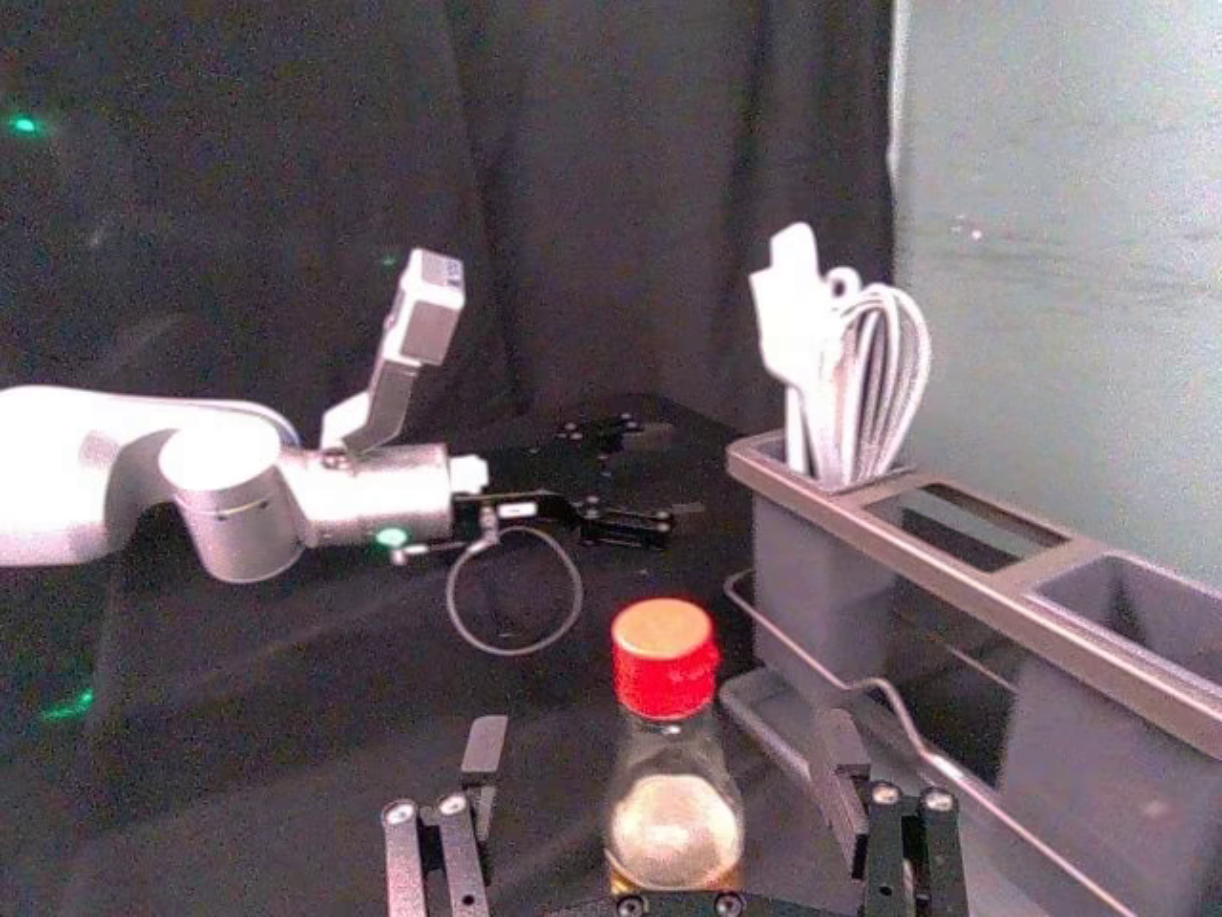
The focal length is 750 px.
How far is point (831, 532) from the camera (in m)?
0.311
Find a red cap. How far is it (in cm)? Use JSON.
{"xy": [663, 635], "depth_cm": 21.7}
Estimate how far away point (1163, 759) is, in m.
0.216
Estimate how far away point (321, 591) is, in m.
0.568
